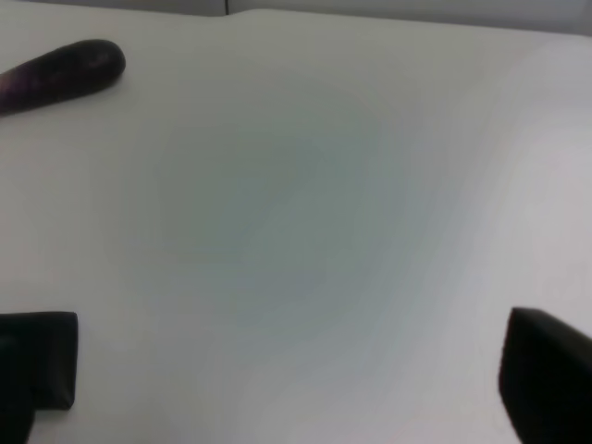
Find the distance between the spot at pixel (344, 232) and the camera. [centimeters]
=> around 44.3 cm
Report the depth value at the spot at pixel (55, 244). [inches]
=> around 17.1 in
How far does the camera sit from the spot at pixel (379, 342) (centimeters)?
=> around 39.1 cm
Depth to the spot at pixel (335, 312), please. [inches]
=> around 15.9 in
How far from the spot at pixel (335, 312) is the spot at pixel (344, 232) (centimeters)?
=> around 7.0 cm
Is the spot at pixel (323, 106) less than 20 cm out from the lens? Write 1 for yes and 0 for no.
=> 0
